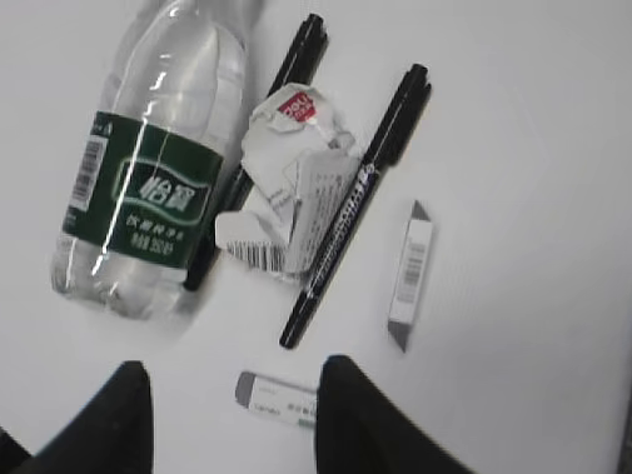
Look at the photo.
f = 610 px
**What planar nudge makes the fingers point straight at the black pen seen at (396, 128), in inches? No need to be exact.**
3 in right / 1 in up

